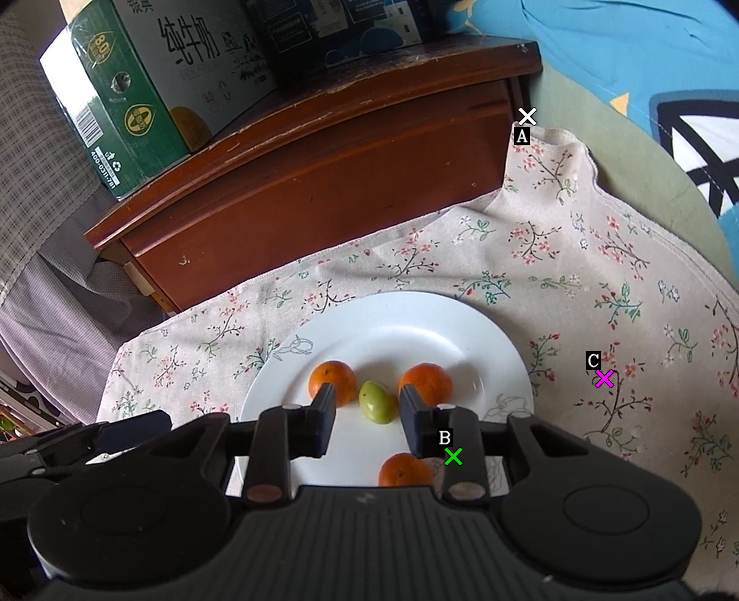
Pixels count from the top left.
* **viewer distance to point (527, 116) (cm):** 26.8
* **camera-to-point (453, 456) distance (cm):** 7.0
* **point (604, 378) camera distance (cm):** 18.4
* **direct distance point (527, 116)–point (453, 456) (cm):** 32.6
